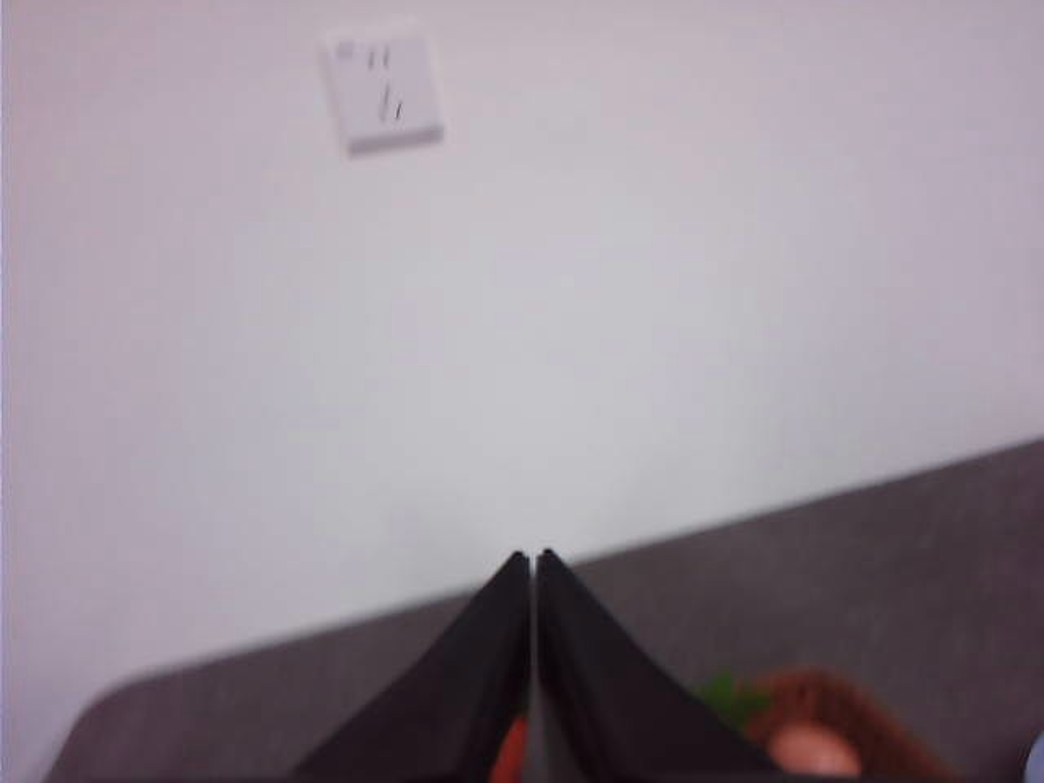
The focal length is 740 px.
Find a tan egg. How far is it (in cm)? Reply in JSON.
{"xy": [803, 746], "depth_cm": 47.4}
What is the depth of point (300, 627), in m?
0.768
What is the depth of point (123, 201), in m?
0.630
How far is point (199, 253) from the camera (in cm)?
65.3
